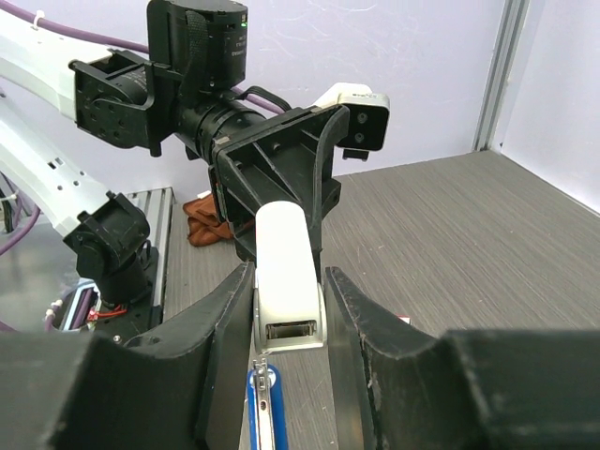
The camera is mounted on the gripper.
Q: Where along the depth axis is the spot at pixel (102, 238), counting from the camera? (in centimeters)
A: 41.7
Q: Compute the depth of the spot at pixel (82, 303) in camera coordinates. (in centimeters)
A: 52.5
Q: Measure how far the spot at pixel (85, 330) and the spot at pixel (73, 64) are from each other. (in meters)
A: 0.340
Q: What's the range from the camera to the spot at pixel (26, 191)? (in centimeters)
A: 40.7
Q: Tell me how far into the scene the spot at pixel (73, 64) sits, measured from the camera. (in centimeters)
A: 29.5
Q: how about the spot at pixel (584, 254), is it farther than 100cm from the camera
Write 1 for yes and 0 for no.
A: 0
